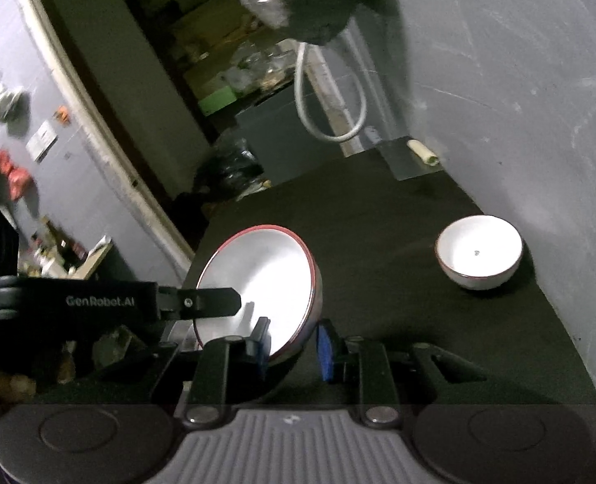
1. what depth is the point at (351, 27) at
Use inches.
23.8 in
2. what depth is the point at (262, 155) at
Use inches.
50.8 in
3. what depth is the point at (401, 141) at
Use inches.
22.5 in
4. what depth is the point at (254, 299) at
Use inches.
7.3 in
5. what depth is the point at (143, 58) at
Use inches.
61.9 in
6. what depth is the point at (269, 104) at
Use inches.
45.7 in
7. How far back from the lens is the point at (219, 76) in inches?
71.6 in
